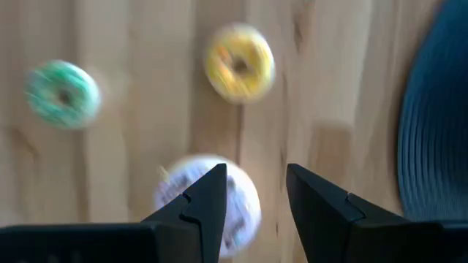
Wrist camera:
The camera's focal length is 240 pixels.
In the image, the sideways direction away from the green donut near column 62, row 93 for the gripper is right.
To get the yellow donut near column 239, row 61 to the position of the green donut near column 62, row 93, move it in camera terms 0.13 meters to the left, 0.02 meters down and 0.01 meters forward.
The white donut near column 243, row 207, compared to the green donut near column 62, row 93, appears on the right side in the image.
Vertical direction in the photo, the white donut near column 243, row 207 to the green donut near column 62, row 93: up.
